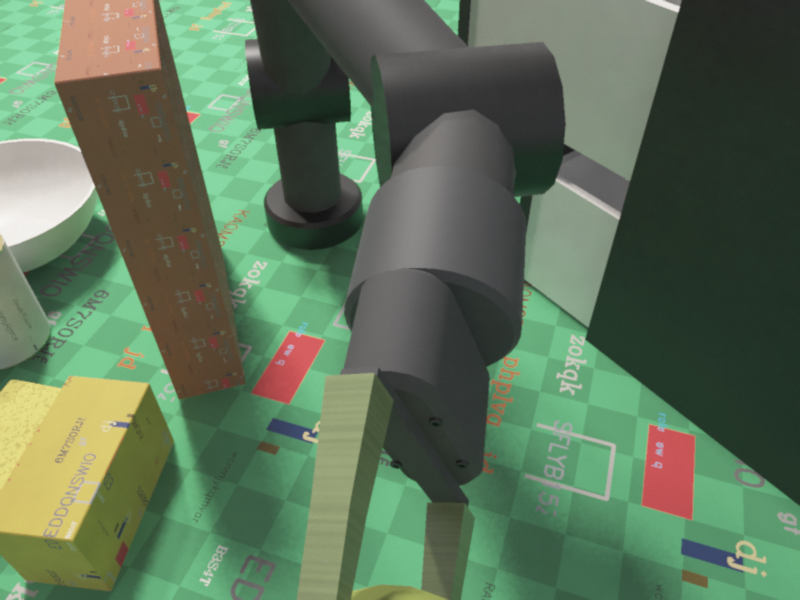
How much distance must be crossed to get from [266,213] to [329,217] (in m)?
0.069

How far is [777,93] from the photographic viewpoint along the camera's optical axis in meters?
0.372

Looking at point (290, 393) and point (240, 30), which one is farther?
point (240, 30)

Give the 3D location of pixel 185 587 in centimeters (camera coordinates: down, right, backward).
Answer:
(19.3, -14.4, -44.8)

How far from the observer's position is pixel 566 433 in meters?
0.533

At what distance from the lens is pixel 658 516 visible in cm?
48.2

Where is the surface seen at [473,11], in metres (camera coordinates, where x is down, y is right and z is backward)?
(-0.238, 0.061, -0.550)

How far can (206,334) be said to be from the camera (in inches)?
20.35

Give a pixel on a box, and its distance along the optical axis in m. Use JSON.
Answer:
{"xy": [84, 483], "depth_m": 0.420}

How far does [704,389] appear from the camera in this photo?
1.683ft

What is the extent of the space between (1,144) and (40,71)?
332mm

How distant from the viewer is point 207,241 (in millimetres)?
458

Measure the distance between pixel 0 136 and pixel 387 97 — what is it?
0.752 m

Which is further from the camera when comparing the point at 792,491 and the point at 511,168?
the point at 792,491

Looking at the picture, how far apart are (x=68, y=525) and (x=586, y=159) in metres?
0.490

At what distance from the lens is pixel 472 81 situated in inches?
12.52

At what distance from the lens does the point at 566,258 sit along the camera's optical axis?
59.1 cm

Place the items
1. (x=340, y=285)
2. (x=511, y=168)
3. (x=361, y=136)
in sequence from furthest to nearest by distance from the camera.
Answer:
(x=361, y=136) → (x=340, y=285) → (x=511, y=168)
